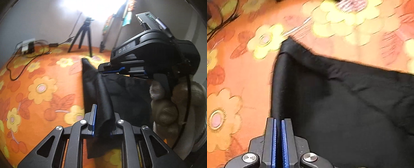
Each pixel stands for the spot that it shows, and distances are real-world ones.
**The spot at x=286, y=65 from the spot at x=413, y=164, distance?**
171 mm.

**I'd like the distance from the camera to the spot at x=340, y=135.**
174 mm.

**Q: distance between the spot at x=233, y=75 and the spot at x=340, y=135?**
202 mm.

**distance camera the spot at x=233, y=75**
274 mm.

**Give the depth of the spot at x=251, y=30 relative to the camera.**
307 mm.

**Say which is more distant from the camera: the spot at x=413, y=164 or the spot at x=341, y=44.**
The spot at x=341, y=44.

